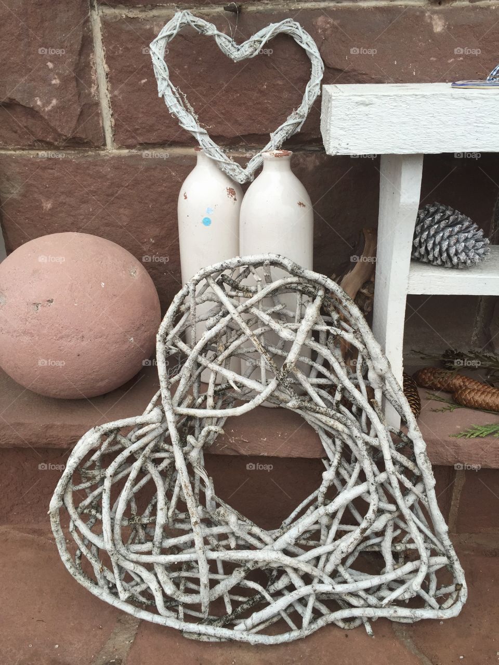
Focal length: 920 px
### How far off is the large white twig heart seen at (236, 57) from whoever took this picture? In feet, please. Leave out the unit.
4

### Is the shelf leg nearer than 9 feet to the camera or not?
yep

### depth from camera for the surface at (72, 120)
In feet, please. Leave out the unit.
5

### Report the depth value at the surface at (92, 182). In feet, please. Leave out the unit.
5

### Depth estimate for the wicker heart wreath seen at (216, 544), please. In feet, please. Leave out the unit.
4

